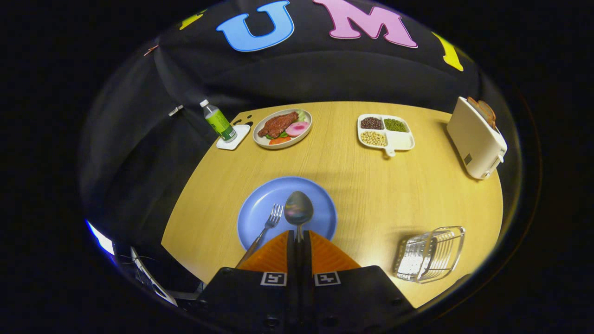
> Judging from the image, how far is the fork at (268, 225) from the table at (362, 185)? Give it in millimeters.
212 mm
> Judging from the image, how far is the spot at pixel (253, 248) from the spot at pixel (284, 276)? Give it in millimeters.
216 mm
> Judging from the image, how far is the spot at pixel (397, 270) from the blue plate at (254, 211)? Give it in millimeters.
312 mm
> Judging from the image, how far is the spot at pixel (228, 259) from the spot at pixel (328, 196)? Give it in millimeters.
275 mm
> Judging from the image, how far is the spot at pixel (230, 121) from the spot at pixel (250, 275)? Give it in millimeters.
889 mm
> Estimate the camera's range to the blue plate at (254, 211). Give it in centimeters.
30.9 cm
